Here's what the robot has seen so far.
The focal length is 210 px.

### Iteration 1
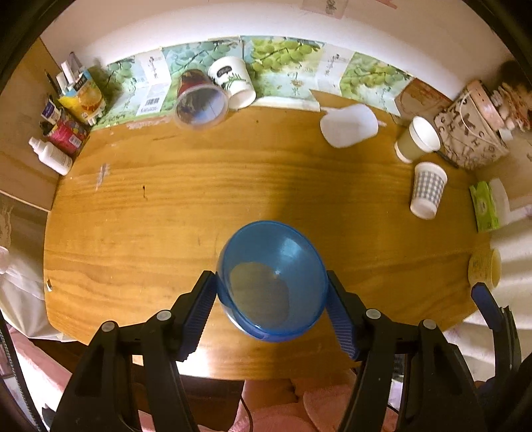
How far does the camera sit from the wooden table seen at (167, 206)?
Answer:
0.278 m
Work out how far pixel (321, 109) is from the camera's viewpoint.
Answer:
0.336 m
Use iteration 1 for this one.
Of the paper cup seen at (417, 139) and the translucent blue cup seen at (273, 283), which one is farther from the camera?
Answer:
the paper cup
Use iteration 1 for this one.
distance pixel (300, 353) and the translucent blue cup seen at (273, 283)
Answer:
0.227 m

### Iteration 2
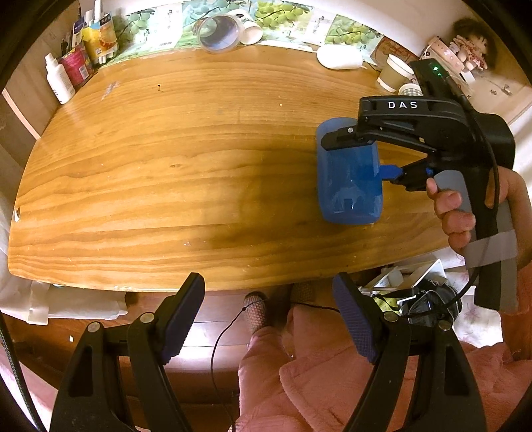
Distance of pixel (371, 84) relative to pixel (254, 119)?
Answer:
0.319 m
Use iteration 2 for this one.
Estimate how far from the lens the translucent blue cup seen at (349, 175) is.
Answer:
0.174 m
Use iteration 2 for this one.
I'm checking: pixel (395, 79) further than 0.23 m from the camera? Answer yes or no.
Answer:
yes
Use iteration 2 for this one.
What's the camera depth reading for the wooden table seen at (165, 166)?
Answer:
0.198 m
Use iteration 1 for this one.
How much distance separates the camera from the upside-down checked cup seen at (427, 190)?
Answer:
0.265 m
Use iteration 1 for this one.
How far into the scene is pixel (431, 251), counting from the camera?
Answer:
0.298 m
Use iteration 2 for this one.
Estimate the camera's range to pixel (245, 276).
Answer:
0.181 m
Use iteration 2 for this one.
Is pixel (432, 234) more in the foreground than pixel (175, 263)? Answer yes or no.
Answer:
no
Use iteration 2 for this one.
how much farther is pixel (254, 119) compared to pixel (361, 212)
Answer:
0.069 m
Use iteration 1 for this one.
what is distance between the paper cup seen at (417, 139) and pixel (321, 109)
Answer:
0.188 m
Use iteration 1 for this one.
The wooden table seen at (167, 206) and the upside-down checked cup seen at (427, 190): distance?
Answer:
0.423 m
